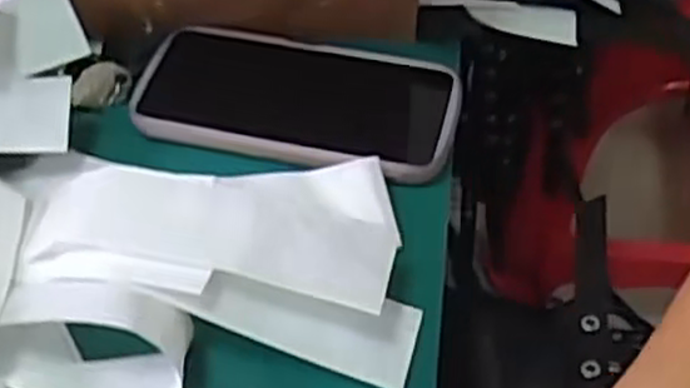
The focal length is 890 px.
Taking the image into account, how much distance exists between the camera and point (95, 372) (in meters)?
0.384

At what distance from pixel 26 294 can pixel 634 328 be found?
38.20 inches

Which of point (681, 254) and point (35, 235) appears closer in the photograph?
point (35, 235)

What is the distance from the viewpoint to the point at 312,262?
1.270 ft

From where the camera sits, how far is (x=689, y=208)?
152.6 cm

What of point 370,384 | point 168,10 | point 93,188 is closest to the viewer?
point 370,384

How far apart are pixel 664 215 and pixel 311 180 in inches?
48.68

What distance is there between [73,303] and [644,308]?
0.957m

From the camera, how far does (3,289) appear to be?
39.8 centimetres

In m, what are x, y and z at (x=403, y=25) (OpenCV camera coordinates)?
(0.034, -0.098, 0.524)

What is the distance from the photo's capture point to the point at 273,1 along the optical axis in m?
0.500

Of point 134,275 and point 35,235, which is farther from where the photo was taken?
point 35,235

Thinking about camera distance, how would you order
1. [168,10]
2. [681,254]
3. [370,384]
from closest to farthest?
[370,384], [168,10], [681,254]

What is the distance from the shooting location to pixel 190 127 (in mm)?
471

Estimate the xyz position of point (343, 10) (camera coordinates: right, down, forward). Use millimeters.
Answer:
(-1, -104, 509)

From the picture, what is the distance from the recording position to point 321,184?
43.3cm

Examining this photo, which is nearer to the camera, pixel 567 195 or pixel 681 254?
pixel 567 195

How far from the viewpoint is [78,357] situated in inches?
15.43

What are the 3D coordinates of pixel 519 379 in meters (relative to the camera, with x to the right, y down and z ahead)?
(0.098, 0.105, 0.503)

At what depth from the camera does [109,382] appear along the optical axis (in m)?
0.379

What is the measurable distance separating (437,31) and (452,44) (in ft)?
0.041

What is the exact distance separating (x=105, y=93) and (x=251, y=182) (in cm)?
12.7

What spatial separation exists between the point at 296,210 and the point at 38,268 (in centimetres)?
12.0
